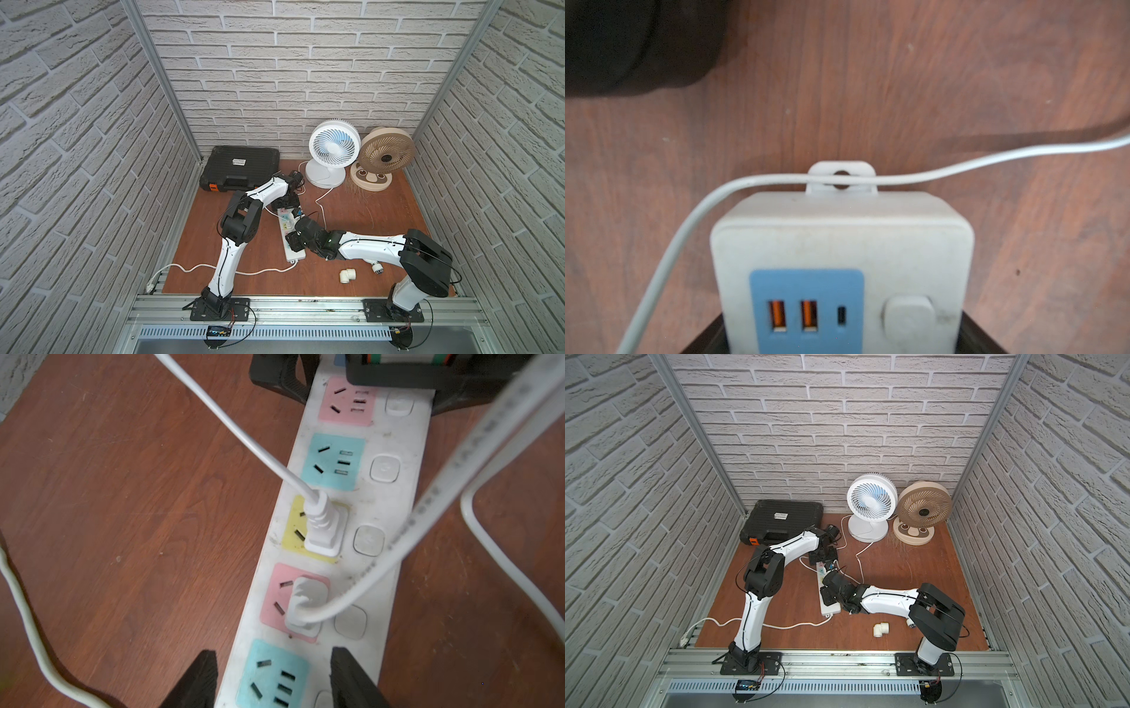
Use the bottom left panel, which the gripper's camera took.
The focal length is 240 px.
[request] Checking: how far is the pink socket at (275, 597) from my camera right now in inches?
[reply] It's 5.2 in away.
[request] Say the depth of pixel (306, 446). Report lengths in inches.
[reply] It's roughly 5.9 in from the lens.
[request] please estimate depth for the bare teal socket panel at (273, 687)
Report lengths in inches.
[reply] Approximately 4.7 in.
